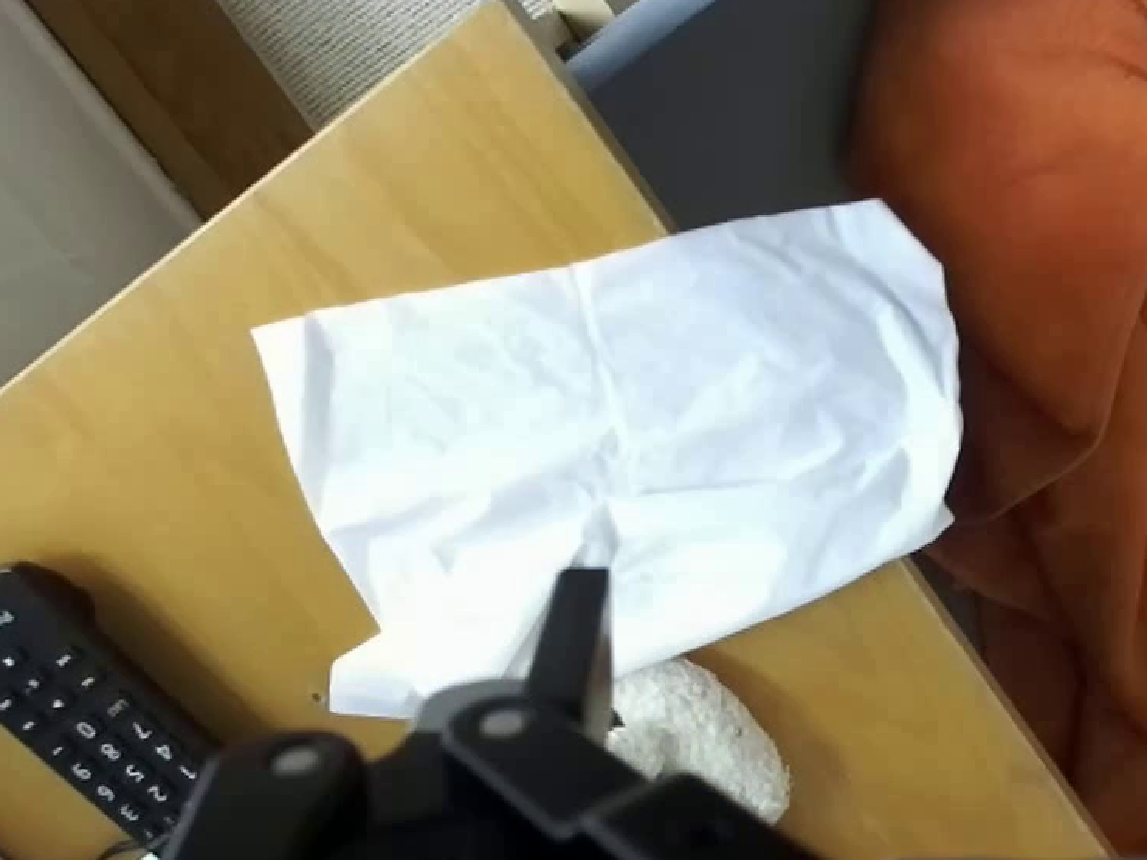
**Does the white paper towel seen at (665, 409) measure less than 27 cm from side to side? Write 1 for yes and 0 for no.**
1

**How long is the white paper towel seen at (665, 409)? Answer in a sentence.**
The span of the white paper towel seen at (665, 409) along its longest direction is 20.4 cm.

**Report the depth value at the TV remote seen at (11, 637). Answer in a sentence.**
The distance from the camera to the TV remote seen at (11, 637) is 36.1 cm.

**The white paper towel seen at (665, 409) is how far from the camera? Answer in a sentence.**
The estimated depth of the white paper towel seen at (665, 409) from the camera is 34.6 cm.

